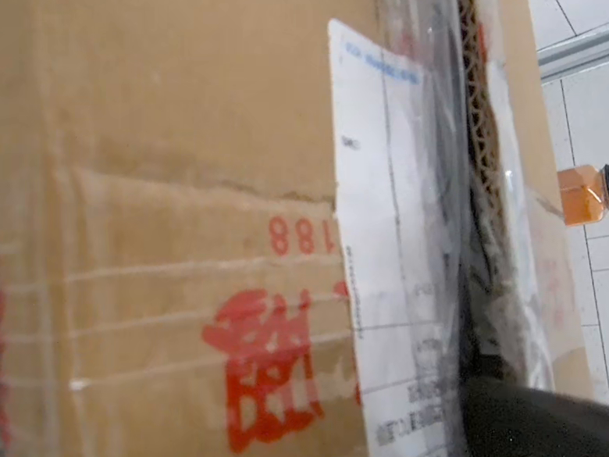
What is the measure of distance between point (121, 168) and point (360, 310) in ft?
0.164

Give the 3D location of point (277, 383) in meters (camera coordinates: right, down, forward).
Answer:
(-0.005, 0.022, 0.079)

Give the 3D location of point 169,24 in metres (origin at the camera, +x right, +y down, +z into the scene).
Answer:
(-0.018, -0.025, 0.068)

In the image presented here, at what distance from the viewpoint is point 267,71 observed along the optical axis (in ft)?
0.264

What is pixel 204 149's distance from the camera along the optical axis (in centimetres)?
7.0

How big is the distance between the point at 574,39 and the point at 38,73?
2.744ft

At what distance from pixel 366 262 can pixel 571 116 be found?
2.589 ft

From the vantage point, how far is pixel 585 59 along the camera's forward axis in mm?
792

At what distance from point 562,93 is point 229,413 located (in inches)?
32.99

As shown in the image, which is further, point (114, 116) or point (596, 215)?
point (596, 215)

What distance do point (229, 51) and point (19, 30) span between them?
0.029 m

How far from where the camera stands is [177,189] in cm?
6.6

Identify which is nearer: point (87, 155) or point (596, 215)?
point (87, 155)

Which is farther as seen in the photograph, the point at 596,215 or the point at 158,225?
the point at 596,215

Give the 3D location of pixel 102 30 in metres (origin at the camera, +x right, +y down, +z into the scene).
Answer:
(-0.025, -0.023, 0.061)

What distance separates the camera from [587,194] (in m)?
0.593

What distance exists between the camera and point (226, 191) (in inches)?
2.84

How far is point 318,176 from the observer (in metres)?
0.087

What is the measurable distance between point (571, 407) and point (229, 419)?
7.6cm

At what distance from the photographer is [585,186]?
0.592 metres

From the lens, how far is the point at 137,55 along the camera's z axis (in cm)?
6.4
